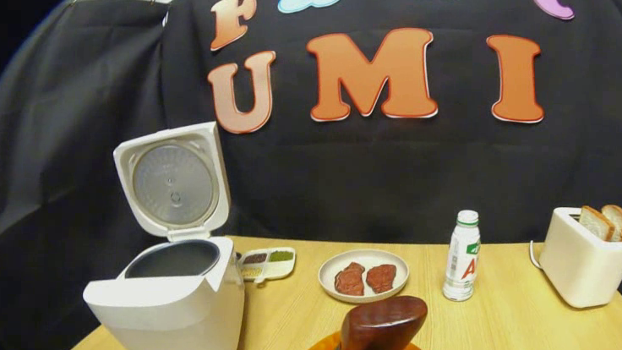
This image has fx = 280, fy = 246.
Input: does pixel (457, 84) sit further than 40 cm away from the lens
Write 1 for yes and 0 for no.
Output: 1
Input: What's the z-distance of pixel (494, 297) from the camera in centimetres? No need to be exact. Digits only.
Output: 38
Input: Compute the depth of pixel (338, 204) in camera coordinates. Answer in centimetres. No need to be exact. Digits only.
Output: 82
